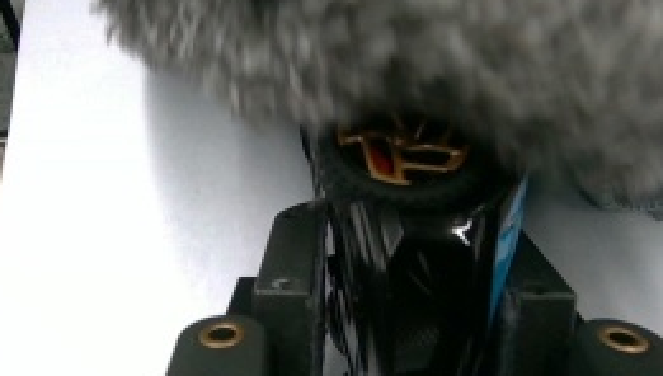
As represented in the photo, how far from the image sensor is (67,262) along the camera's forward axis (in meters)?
0.135

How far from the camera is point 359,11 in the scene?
0.186ft

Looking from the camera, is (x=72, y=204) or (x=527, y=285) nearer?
(x=527, y=285)

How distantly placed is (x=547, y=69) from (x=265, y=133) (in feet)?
0.341

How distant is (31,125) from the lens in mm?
161

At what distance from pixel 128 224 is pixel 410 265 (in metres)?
0.095

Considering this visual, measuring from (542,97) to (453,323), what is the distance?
0.030 metres

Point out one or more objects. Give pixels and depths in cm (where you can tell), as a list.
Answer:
- glossy black toy car (415, 308): 7.0 cm
- gold hub (402, 153)

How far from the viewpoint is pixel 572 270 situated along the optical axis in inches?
5.11

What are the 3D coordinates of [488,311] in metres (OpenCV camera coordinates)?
(0.021, 0.016, 0.072)

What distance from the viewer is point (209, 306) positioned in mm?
127

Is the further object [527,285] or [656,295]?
[656,295]

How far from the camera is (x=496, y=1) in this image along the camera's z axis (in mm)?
55

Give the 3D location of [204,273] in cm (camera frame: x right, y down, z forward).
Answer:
(-3.0, 2.0, 13.2)

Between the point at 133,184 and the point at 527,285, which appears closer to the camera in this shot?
the point at 527,285

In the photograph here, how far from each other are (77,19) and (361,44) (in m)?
0.161

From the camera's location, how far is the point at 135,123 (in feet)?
0.524

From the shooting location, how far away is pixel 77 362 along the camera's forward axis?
121 millimetres
